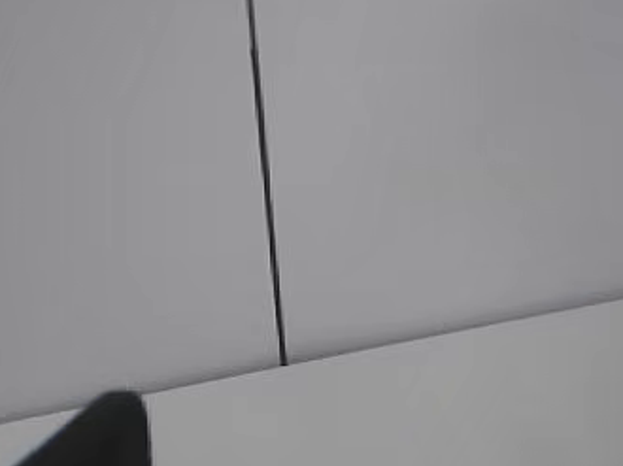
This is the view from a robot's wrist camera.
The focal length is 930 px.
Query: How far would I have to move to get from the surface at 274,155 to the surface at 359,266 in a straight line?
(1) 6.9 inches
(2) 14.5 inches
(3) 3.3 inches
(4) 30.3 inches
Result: 3
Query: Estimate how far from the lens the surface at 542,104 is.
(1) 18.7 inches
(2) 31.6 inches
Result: 1
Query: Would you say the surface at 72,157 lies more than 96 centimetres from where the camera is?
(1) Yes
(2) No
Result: 2
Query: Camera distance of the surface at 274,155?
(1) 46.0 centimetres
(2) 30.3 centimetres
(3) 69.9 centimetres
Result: 1
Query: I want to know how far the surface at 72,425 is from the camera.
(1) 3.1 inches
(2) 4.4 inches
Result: 2
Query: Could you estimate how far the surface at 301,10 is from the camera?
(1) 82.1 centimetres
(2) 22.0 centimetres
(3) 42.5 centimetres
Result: 3
